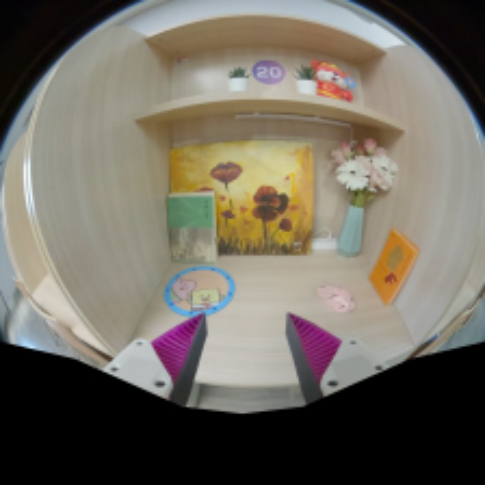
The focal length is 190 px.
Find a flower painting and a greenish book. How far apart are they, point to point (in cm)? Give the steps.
Flower painting: pixel (243, 195), depth ≈ 62.0 cm
Greenish book: pixel (193, 224), depth ≈ 62.1 cm
Difference in the image plane ≈ 19.1 cm
Depth difference = 62.1 − 62.0 = 0.1 cm
Total distance = √(difference in the image plane² + depth difference²) = √(19.1² + 0.1²) = 19.1 cm
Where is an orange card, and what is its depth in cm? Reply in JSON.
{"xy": [392, 265], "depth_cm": 40.6}
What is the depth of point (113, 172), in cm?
32.3
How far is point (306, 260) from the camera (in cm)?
64.3
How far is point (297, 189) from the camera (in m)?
0.59
